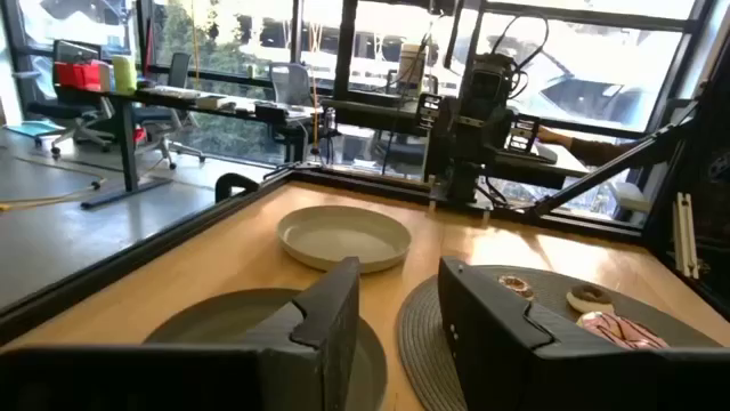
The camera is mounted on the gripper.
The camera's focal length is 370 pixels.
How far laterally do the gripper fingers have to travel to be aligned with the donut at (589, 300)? right 9.9 inches
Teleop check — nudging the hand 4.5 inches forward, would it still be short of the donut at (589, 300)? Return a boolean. true
